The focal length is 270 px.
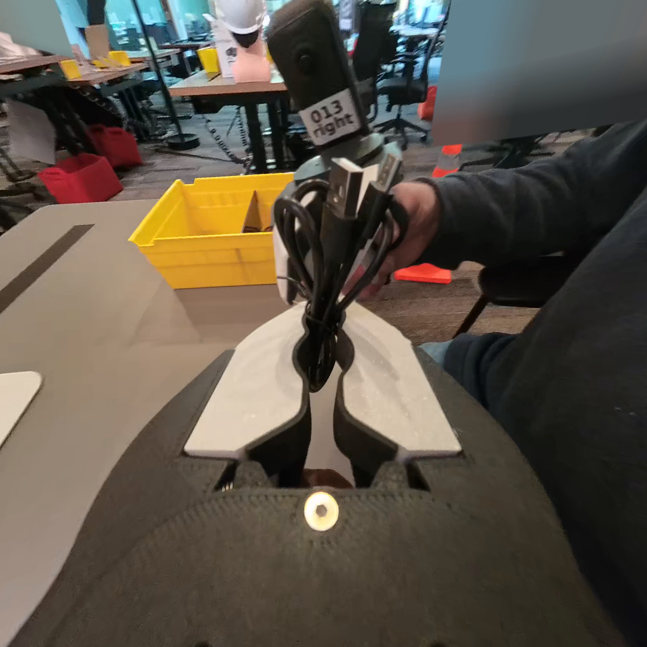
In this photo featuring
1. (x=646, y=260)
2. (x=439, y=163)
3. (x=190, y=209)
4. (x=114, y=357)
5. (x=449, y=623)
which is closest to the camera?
(x=449, y=623)

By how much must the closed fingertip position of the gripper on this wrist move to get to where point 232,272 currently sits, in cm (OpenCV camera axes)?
(-14.6, -7.2, 29.0)

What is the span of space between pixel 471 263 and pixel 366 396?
1813 millimetres

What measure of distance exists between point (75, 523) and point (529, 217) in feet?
1.756

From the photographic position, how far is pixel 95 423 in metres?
0.311

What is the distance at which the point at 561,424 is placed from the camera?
202 millimetres

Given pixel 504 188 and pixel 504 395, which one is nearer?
pixel 504 395

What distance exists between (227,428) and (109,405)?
355 mm

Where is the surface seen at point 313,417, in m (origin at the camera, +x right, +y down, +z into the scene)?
(-0.012, 0.107, 0.307)

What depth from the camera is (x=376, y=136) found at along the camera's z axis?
200 mm

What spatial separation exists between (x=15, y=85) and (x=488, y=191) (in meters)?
2.871

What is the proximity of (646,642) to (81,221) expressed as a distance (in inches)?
38.55

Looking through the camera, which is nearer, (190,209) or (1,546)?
(1,546)

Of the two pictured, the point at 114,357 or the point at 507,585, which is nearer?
the point at 507,585

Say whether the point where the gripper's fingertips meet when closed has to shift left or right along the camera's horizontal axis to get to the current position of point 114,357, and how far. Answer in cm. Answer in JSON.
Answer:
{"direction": "left", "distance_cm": 28.7}

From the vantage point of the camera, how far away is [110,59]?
264.6cm

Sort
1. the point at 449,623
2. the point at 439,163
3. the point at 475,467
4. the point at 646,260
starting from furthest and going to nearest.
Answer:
the point at 439,163, the point at 646,260, the point at 475,467, the point at 449,623

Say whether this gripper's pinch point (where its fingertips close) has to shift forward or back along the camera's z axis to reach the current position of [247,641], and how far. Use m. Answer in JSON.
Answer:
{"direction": "back", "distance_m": 0.106}

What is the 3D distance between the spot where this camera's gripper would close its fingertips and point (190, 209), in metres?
0.529

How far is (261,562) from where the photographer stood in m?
0.043

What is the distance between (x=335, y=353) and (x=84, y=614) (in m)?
0.096

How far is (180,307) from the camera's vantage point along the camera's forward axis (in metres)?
0.432

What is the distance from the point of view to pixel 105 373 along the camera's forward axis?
355 mm

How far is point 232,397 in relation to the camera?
0.250ft

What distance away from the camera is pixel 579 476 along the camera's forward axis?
182 mm

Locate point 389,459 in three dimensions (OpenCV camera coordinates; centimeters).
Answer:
(1.5, 3.2, 6.3)

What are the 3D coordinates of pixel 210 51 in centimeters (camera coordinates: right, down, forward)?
(-68.2, -163.7, 163.3)
